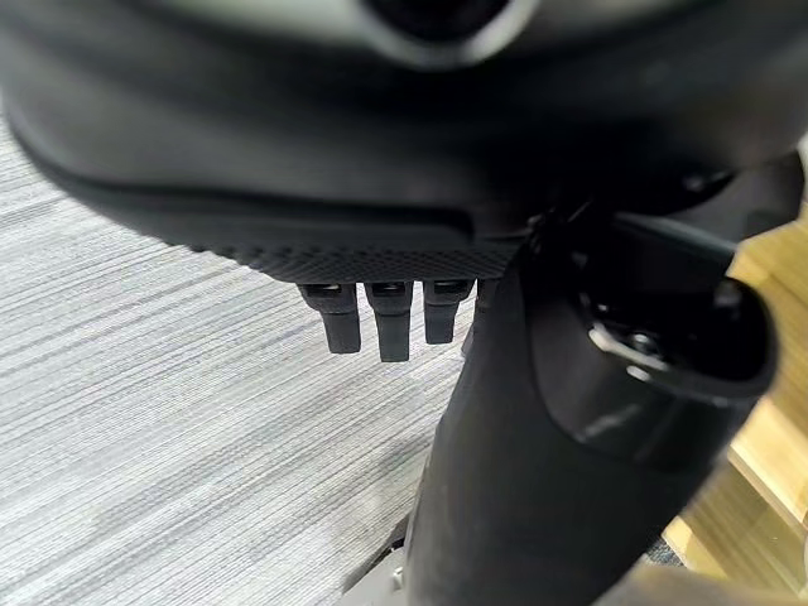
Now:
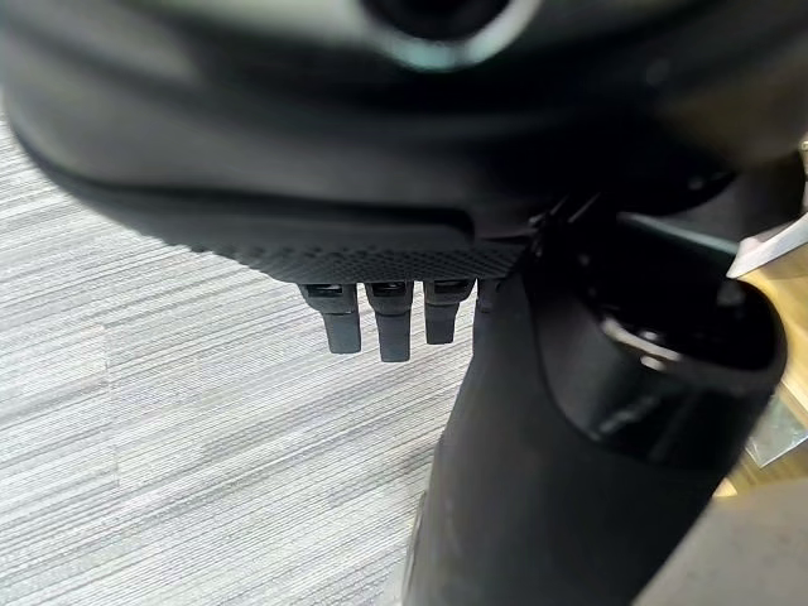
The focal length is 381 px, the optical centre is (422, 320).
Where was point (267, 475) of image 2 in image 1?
[175, 538]
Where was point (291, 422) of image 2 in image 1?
[199, 474]
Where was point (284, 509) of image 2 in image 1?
[199, 572]
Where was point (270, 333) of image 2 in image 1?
[167, 377]
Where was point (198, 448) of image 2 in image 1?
[89, 521]
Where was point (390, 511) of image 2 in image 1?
[320, 552]
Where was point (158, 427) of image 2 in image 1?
[37, 502]
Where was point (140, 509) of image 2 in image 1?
[28, 599]
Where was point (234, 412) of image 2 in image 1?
[129, 472]
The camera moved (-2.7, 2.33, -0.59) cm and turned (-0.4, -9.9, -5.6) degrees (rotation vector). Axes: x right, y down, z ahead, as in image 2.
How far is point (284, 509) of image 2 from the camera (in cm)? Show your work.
Same point in image 1: (199, 572)
Lens distortion: small
Without the rotation = (199, 572) rotated by (0.4, 9.9, 5.6) degrees = (260, 530)
Parallax in x = 260 - 284 = -24 px
Pixels from centre = 260 - 422 = -162 px
Depth = (focal length × move right - pixels from centre × move ahead) / parallax = (381 × (-2.7) - (-162) × (-0.59)) / (-24) = (-1028.7 - 95.58) / (-24) = -1124.28 / (-24) = 46.8 cm
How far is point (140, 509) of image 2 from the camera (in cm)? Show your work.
Same point in image 1: (28, 599)
Lens distortion: too large to triangulate
Depth by eye ≈ 47.7 cm
